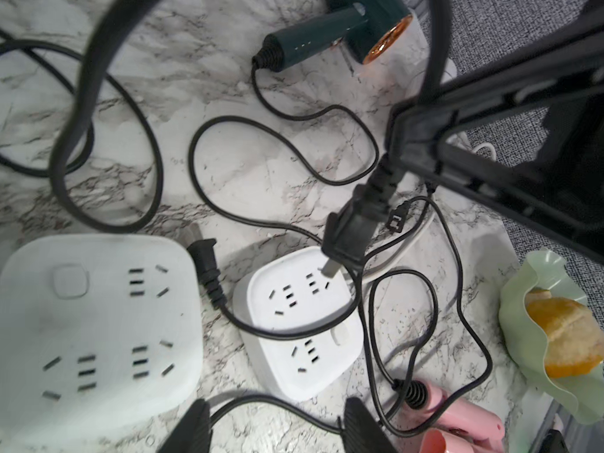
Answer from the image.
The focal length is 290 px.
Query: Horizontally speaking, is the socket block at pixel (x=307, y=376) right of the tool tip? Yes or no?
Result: Yes.
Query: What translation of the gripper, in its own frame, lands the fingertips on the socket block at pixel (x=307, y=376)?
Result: Right: 1.0 inches, down: 3.3 inches, forward: 3.3 inches.
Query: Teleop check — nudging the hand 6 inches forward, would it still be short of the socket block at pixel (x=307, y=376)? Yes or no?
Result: No.
